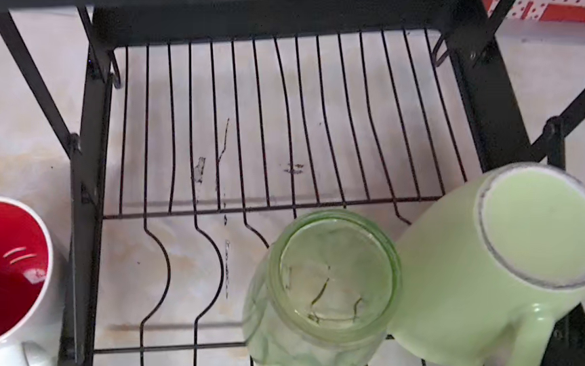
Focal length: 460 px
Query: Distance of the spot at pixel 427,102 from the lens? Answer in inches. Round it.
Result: 16
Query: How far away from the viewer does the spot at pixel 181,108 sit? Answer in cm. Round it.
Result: 38
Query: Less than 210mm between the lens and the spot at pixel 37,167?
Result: no
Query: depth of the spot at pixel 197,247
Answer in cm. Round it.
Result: 33
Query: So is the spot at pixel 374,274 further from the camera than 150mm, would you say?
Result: yes
